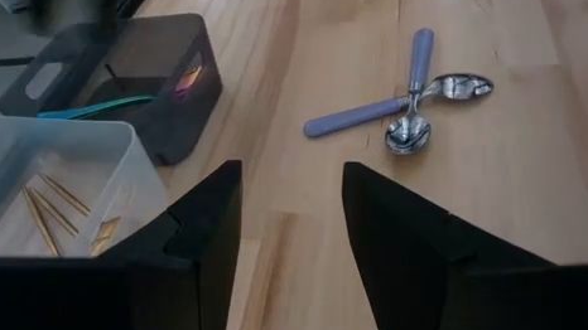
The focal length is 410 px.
Relative to the end effector, the lilac handle at (350, 117) falls on the right.
Only counting the approach direction, the lilac handle at (350, 117) is forward of the fingertip plane by 24.4 cm.
